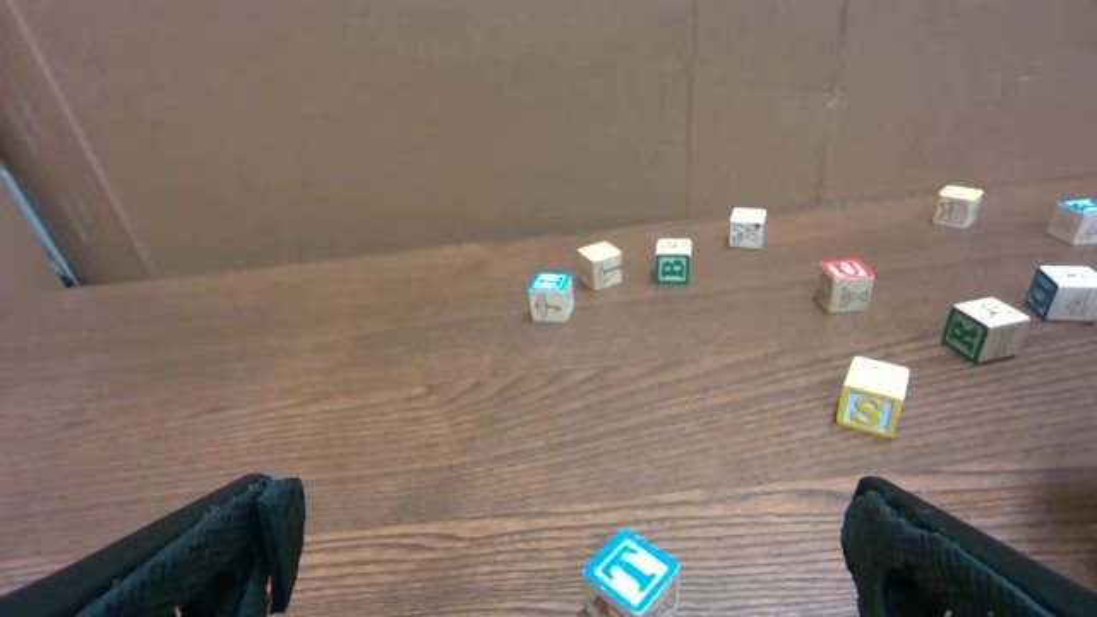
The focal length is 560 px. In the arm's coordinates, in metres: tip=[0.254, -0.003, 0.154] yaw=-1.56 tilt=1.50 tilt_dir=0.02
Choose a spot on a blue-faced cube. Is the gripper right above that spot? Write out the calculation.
Blue-faced cube: pixel (629, 575)
Going straight down, the gripper lands: below the picture
Offset right in the picture: about 0.022 m
Offset up in the picture: about 0.077 m
Picture right, in the arm's axes = (cos(yaw), sin(yaw)) = (cos(-1.56), sin(-1.56)) = (0.011, -1.000)
Picture up, in the arm's axes = (-sin(yaw), cos(yaw)) = (1.000, 0.011)
Move = offset right * picture right + offset up * picture up = 0.022 * (0.011, -1.000) + 0.077 * (1.000, 0.011) = (0.077, -0.021) m
Goal = tip + move = (0.254, -0.003) + (0.077, -0.021) = (0.331, -0.024) m
Distance to move = sqrt(0.077^2 + (-0.021)^2) = 0.080 m
Lined up (within 0.02 m)? 0.080 >= 0.02, so no
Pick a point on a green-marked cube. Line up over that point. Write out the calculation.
Green-marked cube: pixel (672, 247)
Going straight down, the gripper lands: below the picture
Offset right in the picture: about 0.096 m
Offset up in the picture: about 0.389 m
Picture right, in the arm's axes = (cos(yaw), sin(yaw)) = (cos(-1.56), sin(-1.56)) = (0.011, -1.000)
Picture up, in the arm's axes = (-sin(yaw), cos(yaw)) = (1.000, 0.011)
Move = offset right * picture right + offset up * picture up = 0.096 * (0.011, -1.000) + 0.389 * (1.000, 0.011) = (0.390, -0.092) m
Goal = tip + move = (0.254, -0.003) + (0.390, -0.092) = (0.644, -0.095) m
Distance to move = sqrt(0.390^2 + (-0.092)^2) = 0.401 m
Lined up already (within 0.02 m)? 0.401 >= 0.02, so no
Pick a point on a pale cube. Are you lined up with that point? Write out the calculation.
Pale cube: pixel (984, 324)
Going straight down, the gripper lands: below the picture
Offset right in the picture: about 0.268 m
Offset up in the picture: about 0.236 m
Picture right, in the arm's axes = (cos(yaw), sin(yaw)) = (cos(-1.56), sin(-1.56)) = (0.011, -1.000)
Picture up, in the arm's axes = (-sin(yaw), cos(yaw)) = (1.000, 0.011)
Move = offset right * picture right + offset up * picture up = 0.268 * (0.011, -1.000) + 0.236 * (1.000, 0.011) = (0.239, -0.265) m
Goal = tip + move = (0.254, -0.003) + (0.239, -0.265) = (0.493, -0.268) m
Distance to move = sqrt(0.239^2 + (-0.265)^2) = 0.357 m
Lined up (within 0.02 m)? 0.357 >= 0.02, so no
